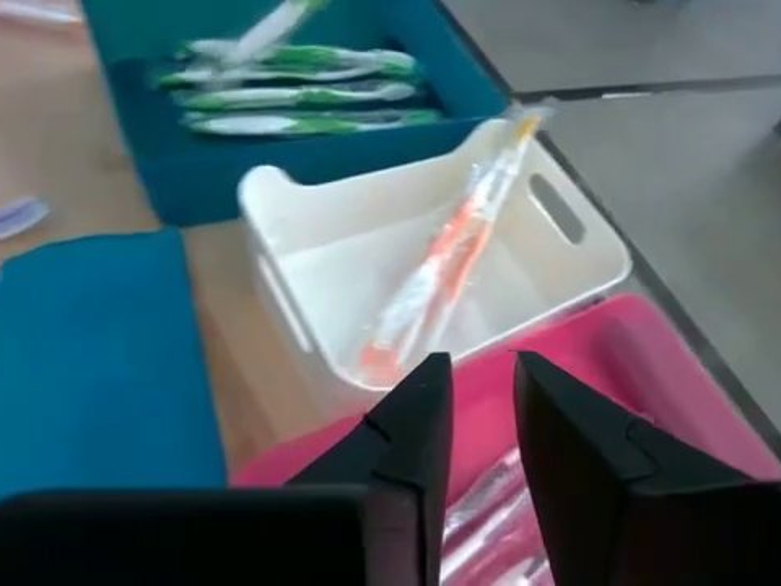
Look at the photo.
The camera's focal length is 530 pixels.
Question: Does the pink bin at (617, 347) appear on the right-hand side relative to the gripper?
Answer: Yes

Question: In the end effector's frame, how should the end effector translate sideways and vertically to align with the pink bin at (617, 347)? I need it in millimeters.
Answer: 103 right, 101 down

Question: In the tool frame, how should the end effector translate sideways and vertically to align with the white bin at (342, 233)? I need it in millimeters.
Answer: 77 left, 33 down

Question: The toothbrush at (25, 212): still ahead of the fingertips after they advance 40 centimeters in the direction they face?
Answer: No

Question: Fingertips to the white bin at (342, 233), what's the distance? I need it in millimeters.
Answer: 260

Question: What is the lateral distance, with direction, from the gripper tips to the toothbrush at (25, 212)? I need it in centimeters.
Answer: 24.8 left

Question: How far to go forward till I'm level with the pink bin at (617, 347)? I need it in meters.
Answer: 0.215

